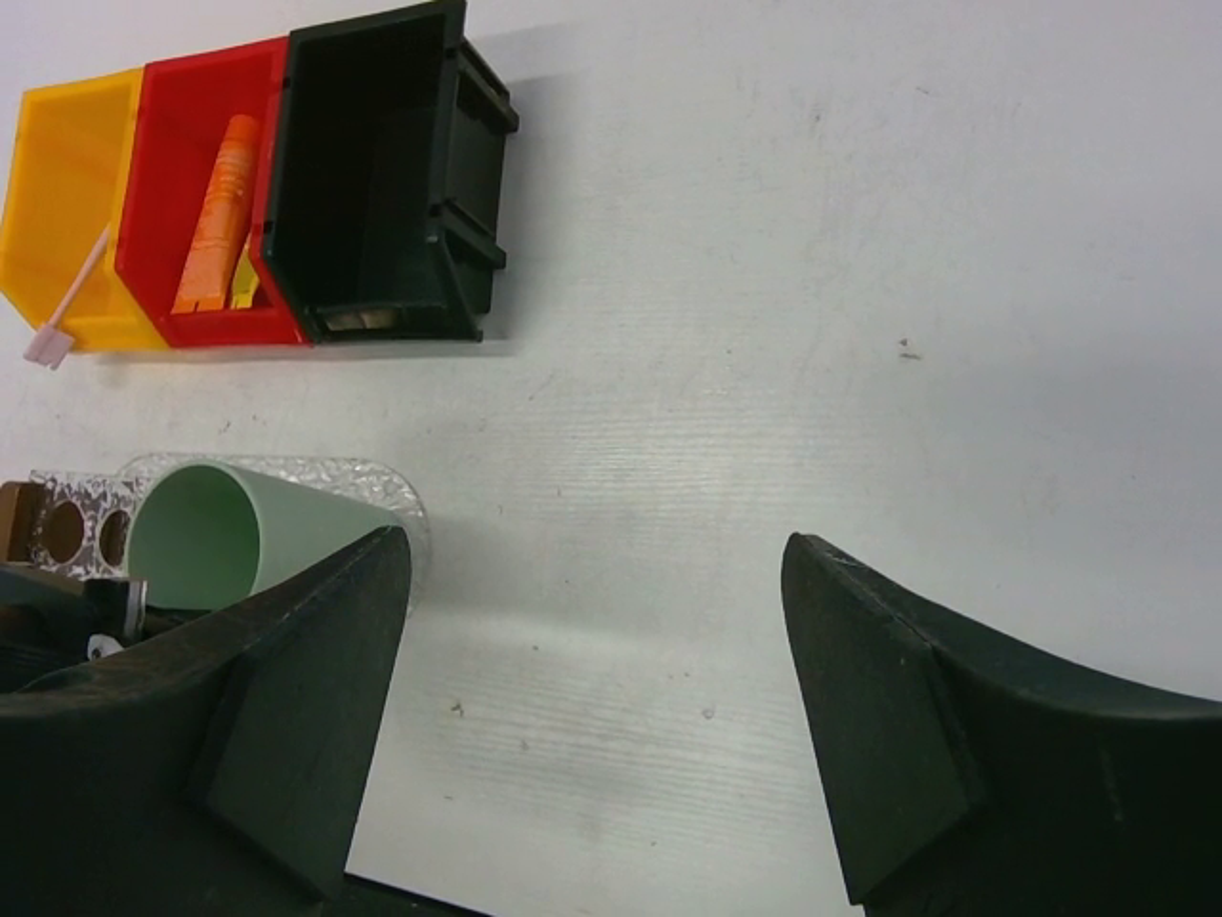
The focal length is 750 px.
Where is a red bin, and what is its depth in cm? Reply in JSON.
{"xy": [163, 209], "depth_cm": 48.6}
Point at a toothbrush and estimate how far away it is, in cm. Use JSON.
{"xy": [50, 344], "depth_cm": 52.4}
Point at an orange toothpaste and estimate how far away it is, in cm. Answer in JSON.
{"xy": [214, 190], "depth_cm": 50.2}
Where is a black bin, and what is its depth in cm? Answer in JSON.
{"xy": [382, 182], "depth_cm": 49.9}
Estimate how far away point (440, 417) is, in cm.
46.4
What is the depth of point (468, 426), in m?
0.456
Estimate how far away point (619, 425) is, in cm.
42.2
